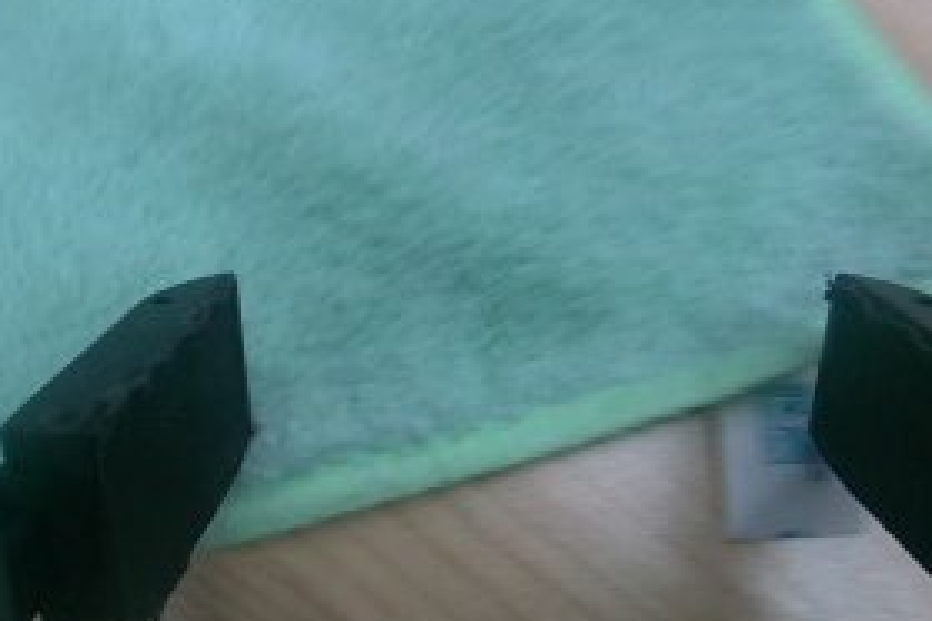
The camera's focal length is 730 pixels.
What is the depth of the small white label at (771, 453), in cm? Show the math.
True span ≈ 2.1 cm
Edges: (752, 392), (797, 535)
Apparent span = √((797 − 752)² + (535 − 392)²) = 150 px
Depth = focal length × true span / apparent span = 730 × 2.1 / 150 = 10.2 cm
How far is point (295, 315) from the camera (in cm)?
9.6
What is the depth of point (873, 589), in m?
0.10
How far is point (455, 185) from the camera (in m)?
0.10
